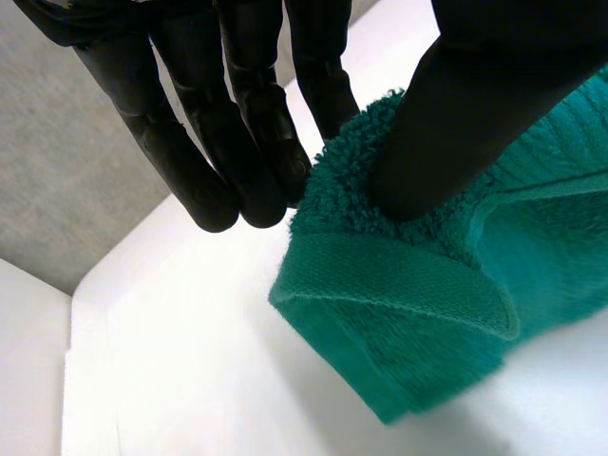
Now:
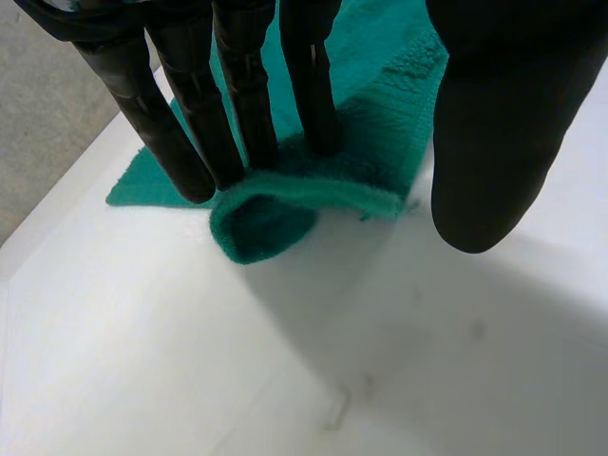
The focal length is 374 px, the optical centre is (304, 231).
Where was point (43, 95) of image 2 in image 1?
[141, 153]
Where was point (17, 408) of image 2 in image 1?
[137, 433]
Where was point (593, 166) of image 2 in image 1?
[593, 346]
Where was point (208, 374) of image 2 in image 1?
[311, 439]
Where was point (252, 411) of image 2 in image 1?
out of view
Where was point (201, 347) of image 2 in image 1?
[304, 416]
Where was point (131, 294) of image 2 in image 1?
[235, 357]
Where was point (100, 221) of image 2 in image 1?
[194, 280]
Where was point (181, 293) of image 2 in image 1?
[282, 367]
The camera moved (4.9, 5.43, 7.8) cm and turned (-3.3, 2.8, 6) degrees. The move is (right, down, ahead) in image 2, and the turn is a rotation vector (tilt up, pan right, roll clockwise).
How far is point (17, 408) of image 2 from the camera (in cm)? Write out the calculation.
Same point in image 1: (137, 433)
Lens distortion: small
With the camera's turn undone = (137, 433) rotated by (3.3, -2.8, -6) degrees = (141, 427)
Shift in x = 141 - 17 = 124 px
Pixels from centre = 141 - 304 = -163 px
Depth = (focal length * move right - pixels from centre * move ahead) / shift = (374 * 4.9 - (-163) * 7.8) / 124 = (1832.6 - (-1271.4)) / 124 = 3104 / 124 = 25.0 cm
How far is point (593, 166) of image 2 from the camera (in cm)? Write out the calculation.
Same point in image 1: (593, 346)
Lens distortion: small
With the camera's turn undone = (593, 346) rotated by (3.3, -2.8, -6) degrees = (570, 291)
Shift in y = 291 - 166 = 125 px
Pixels from centre = 291 - 231 = 60 px
Depth = (focal length * move down - pixels from centre * move ahead) / shift = (374 * 5.43 - 60 * 7.8) / 125 = (2030.82 - 468) / 125 = 1562.82 / 125 = 12.5 cm
